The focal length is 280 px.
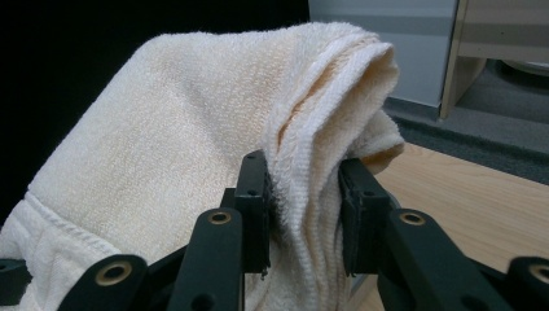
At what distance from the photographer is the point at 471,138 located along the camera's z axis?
4.043 ft

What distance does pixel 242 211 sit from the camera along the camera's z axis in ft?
0.239

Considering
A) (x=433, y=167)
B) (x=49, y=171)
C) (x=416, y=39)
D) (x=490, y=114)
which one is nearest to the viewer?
(x=49, y=171)

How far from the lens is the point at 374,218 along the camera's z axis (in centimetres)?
7.3

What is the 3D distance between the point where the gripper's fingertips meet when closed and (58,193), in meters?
0.096

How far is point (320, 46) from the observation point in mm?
80

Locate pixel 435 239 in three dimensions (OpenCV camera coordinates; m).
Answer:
(0.035, 0.018, 0.061)

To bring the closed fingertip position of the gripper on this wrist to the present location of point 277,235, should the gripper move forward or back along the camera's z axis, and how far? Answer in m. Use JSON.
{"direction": "back", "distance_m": 0.028}

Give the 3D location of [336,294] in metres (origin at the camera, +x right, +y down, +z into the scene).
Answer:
(0.019, 0.042, 0.084)

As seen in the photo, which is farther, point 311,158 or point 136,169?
point 136,169

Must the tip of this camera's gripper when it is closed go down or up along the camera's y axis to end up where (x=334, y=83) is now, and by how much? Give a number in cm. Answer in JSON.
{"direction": "up", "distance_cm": 2.5}

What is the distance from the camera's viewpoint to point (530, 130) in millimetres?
1187

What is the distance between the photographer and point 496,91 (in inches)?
56.30

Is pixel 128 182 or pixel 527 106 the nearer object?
pixel 128 182

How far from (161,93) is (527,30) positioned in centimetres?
134.7

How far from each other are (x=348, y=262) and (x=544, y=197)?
0.395 metres

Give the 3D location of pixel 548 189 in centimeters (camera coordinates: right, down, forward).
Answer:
(33.4, 4.2, 34.1)

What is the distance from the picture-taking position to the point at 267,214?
0.078 m

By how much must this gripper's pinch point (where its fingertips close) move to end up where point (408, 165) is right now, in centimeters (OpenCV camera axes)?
(19.2, 0.9, 30.7)

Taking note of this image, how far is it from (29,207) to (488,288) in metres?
0.158

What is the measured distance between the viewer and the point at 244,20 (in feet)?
3.508

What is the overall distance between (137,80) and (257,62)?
0.055 meters

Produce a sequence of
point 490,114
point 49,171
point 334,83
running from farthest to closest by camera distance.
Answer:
1. point 490,114
2. point 49,171
3. point 334,83

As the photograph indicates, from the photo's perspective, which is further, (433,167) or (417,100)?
(417,100)

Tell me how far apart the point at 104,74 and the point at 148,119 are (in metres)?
0.828

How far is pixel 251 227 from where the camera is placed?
7.4 cm

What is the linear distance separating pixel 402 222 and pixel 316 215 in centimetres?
2.2
